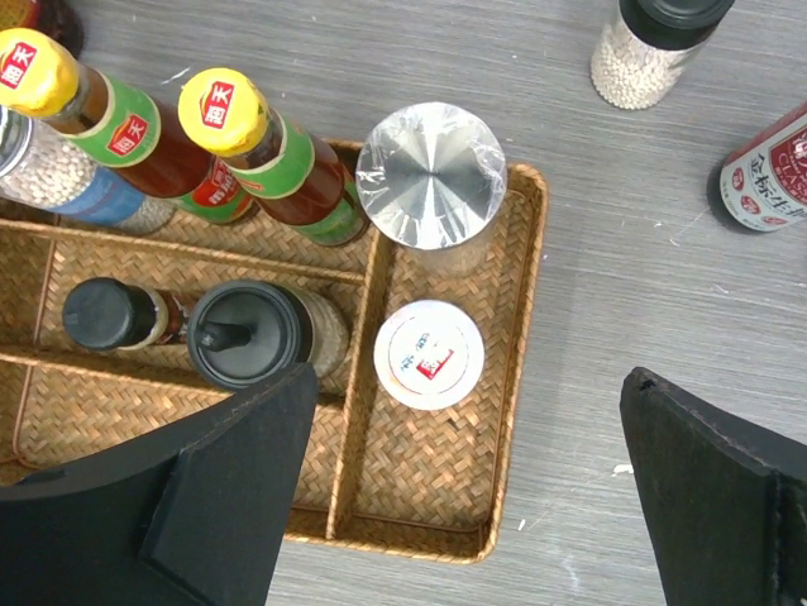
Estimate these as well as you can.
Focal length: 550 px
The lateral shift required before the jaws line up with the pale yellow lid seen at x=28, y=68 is 6.8 inches left.
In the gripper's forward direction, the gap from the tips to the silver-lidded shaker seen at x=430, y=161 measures 5.1 inches.
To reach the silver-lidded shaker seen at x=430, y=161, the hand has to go left.
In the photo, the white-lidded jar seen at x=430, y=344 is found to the left of the gripper.
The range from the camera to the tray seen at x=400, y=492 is 15.6 inches.
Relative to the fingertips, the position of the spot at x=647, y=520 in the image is lower.
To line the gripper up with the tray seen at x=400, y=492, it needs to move 2.0 inches left.
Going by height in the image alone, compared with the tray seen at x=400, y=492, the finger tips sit higher.
